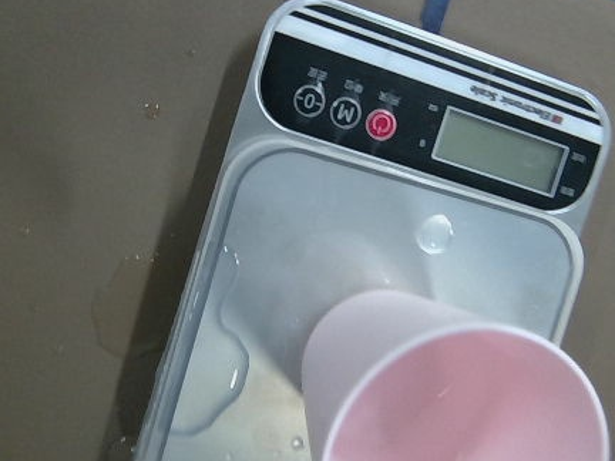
1. Estimate how far point (32, 14) lies from point (2, 150) in the physical scene. In inches, please. Answer in a sentence.
Going straight from point (2, 150) to point (32, 14) covers 2.0 inches.
2. Depth to point (554, 436), please. In inches, please. Answer in a sentence.
The depth at point (554, 436) is 8.1 inches.
3. I'm checking: point (581, 115) further than 7 inches from the camera?
yes
4. Give me the range from the camera to point (32, 14). In inches, please. Answer in a sentence.
By my estimate, point (32, 14) is 9.5 inches from the camera.
5. Estimate the distance from the camera to point (191, 219). In inches, please. Answer in a sentence.
In this image, the depth of point (191, 219) is roughly 10.3 inches.
6. Point (2, 150) is how far from the camera? In inches, please. Answer in a sentence.
The z-distance from the camera to point (2, 150) is 9.7 inches.
